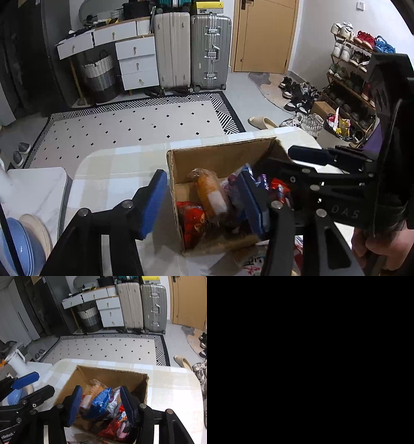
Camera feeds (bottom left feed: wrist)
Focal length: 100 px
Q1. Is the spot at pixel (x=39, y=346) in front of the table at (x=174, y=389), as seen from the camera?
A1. no

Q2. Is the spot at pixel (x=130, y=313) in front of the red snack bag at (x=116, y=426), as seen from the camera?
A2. no

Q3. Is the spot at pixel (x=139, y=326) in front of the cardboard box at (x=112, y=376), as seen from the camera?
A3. no

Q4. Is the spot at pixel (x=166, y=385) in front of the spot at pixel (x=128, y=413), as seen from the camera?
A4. no

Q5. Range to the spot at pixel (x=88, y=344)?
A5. Roughly 1627 millimeters from the viewpoint.

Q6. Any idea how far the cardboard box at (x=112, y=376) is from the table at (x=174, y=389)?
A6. Just about 231 millimeters.

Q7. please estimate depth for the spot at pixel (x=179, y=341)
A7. I'd estimate 1219 millimeters.

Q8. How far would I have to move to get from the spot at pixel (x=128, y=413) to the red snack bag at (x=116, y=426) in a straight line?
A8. My estimate is 123 millimeters.

